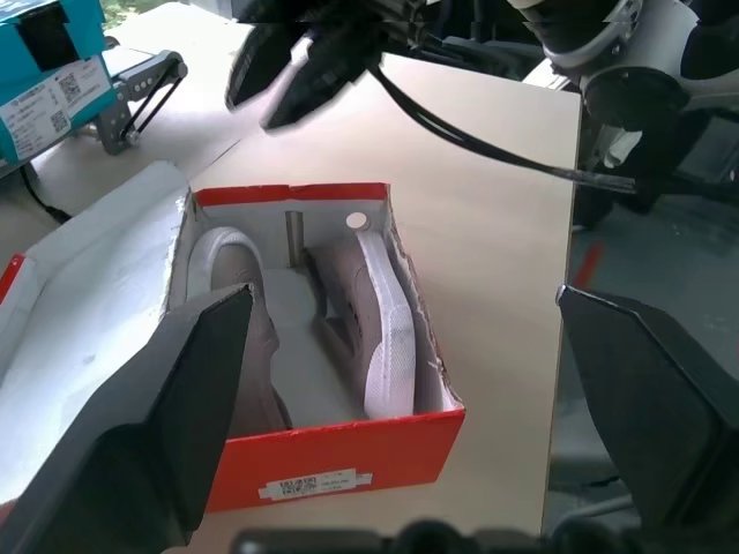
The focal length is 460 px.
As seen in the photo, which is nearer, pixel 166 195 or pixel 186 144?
pixel 166 195

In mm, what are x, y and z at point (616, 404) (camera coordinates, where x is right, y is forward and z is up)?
(45, 82, -23)

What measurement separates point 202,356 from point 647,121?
355 millimetres

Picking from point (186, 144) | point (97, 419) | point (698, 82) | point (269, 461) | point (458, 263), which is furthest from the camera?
point (186, 144)

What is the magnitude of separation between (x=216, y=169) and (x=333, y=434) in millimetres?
335

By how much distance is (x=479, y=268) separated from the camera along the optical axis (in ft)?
1.24

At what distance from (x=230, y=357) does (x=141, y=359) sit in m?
0.02

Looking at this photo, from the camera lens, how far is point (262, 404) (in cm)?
25.7

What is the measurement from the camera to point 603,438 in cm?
8.6

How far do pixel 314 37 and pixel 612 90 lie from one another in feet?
0.67

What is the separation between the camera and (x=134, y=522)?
0.212ft

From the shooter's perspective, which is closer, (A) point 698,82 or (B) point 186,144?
(A) point 698,82

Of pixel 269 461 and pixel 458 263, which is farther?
pixel 458 263

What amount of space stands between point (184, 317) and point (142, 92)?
0.47 m

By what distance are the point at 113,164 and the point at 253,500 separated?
14.23 inches

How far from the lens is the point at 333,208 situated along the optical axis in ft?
1.06

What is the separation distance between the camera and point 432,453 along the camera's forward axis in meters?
0.23

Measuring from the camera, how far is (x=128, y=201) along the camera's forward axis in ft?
0.99

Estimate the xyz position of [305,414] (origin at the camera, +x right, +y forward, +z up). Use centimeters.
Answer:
(-3.8, 27.8, -8.3)

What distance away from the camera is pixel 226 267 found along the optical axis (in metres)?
0.28

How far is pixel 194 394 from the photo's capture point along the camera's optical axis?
0.236 ft

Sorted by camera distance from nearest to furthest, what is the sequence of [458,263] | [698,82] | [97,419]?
1. [97,419]
2. [698,82]
3. [458,263]

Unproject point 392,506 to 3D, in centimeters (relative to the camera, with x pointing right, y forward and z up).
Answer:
(1.3, 24.8, -12.4)
